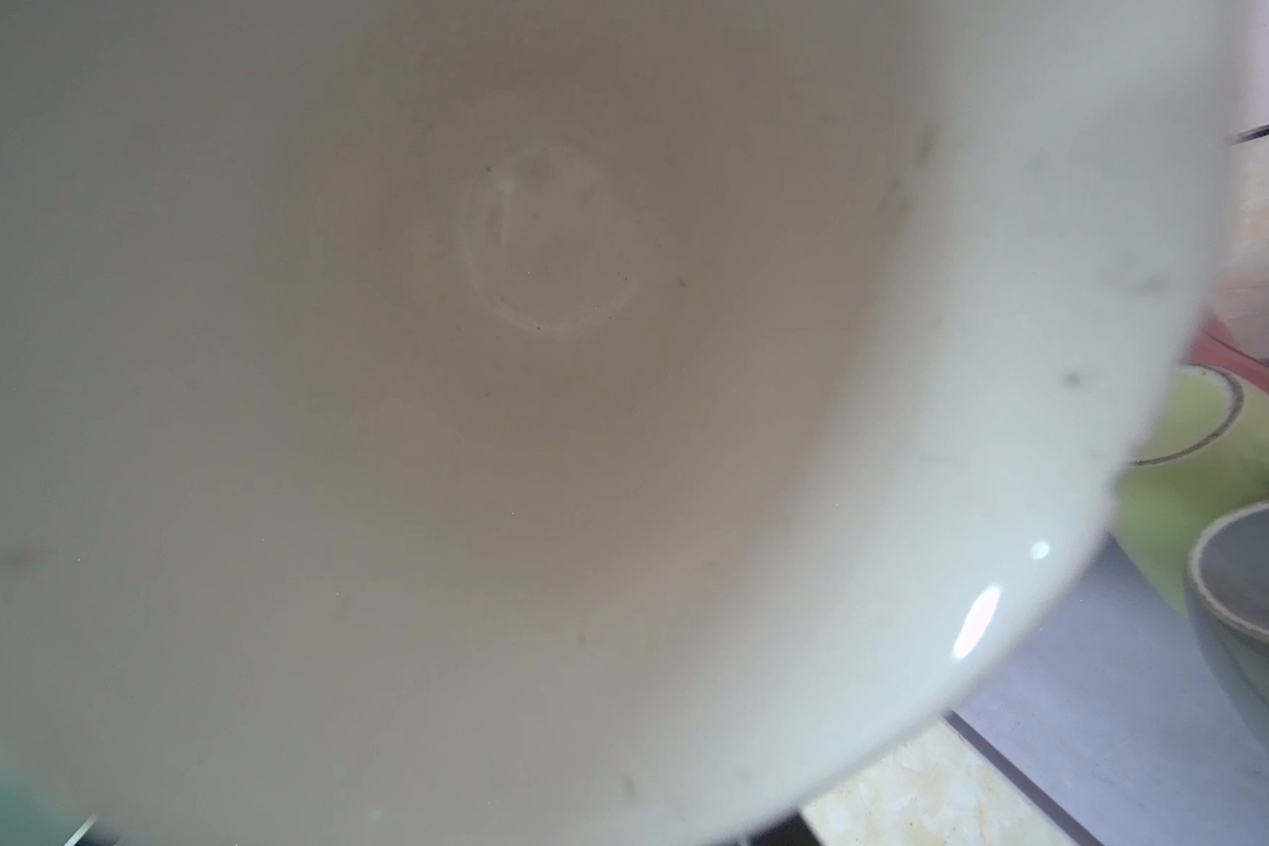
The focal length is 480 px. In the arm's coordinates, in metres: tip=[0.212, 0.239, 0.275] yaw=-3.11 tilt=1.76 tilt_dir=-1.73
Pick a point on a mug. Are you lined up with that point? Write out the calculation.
Mug: at (1193, 456)
Spot straight below the gripper: below the image
Error right in the image ≈ 0.165 m
Error up in the image ≈ 0.107 m
Image right, in the arm's axes = (cos(yaw), sin(yaw)) = (cos(-3.11), sin(-3.11)) = (-1.000, -0.032)
Image up, in the arm's axes = (-sin(yaw), cos(yaw)) = (0.032, -1.000)
Move = error right × image right + error up × image up = 0.165 × (-1.000, -0.032) + 0.107 × (0.032, -1.000) = (-0.162, -0.112) m
New position = tip + move = (0.212, 0.239) + (-0.162, -0.112) = (0.050, 0.127) m
Distance to move = √((-0.162)² + (-0.112)²) = 0.197 m
Lined up (within 0.02 m)? 0.197 ≥ 0.02, so no
